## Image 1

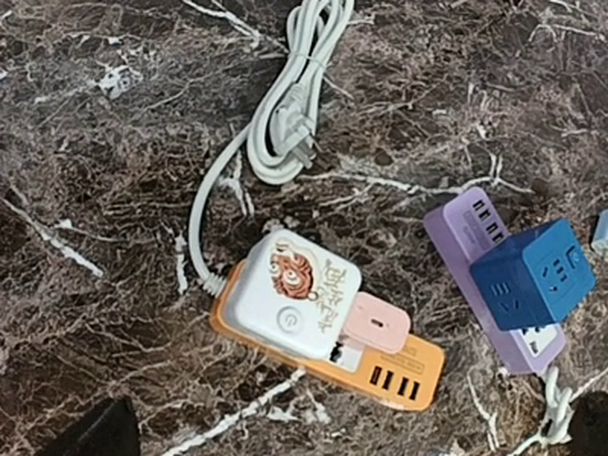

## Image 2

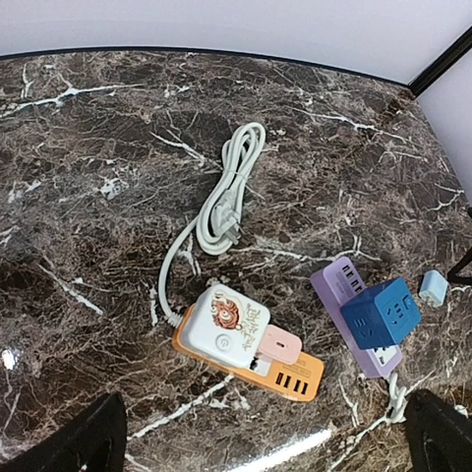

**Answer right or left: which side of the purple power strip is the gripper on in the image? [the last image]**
left

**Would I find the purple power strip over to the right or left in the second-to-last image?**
right

